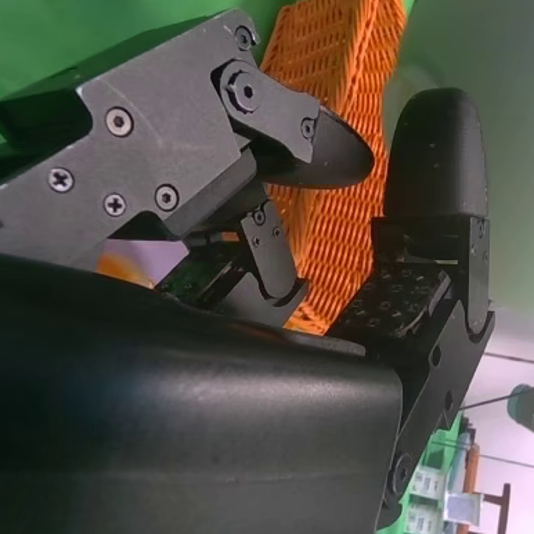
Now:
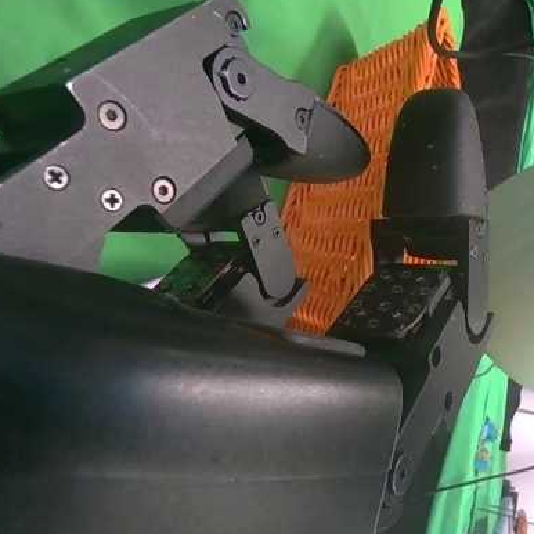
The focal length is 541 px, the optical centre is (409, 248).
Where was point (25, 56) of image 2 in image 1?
out of view
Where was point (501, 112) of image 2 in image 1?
hidden
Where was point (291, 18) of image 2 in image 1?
out of view
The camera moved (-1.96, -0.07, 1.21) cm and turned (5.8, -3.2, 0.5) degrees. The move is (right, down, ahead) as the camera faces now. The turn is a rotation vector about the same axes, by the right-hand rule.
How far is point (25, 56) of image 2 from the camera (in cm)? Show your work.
In image 1: out of view, so can't triangulate
Depth by eye ~ 16.9 cm
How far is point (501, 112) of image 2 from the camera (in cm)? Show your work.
In image 1: hidden, so can't triangulate
Depth by eye ~ 104.3 cm
